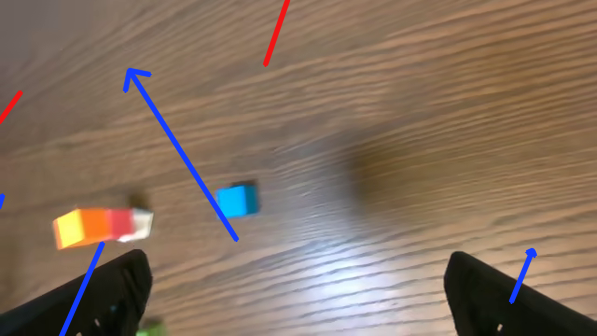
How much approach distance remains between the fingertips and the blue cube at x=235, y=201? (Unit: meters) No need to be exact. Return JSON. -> {"value_m": 0.15}
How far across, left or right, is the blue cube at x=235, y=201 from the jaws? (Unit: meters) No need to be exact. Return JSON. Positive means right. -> {"right_m": -0.06}
